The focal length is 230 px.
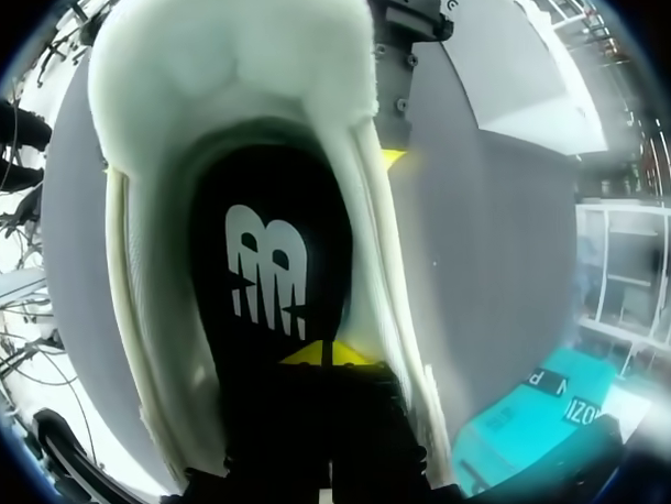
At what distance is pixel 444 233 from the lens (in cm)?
15.2

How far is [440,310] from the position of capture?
157 millimetres

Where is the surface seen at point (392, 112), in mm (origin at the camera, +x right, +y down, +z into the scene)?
(22, -53, 75)

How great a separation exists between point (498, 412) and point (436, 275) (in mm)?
230

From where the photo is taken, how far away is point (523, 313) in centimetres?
19.3

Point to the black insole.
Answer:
(267, 208)

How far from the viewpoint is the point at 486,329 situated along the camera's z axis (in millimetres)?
175

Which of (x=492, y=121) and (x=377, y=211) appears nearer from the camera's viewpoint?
(x=377, y=211)

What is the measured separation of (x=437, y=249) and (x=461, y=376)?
0.132m

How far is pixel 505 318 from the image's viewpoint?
18.3 cm

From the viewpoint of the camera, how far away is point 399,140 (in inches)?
3.18

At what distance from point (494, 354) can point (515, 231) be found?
0.420 ft

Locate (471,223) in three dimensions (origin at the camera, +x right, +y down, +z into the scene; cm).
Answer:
(10.6, -2.2, 15.8)

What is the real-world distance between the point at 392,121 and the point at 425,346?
0.152m

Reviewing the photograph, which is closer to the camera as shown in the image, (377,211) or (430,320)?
(377,211)

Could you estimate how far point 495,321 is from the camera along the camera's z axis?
0.178m

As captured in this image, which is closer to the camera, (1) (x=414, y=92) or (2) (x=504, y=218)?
(1) (x=414, y=92)

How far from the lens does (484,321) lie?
6.82 inches
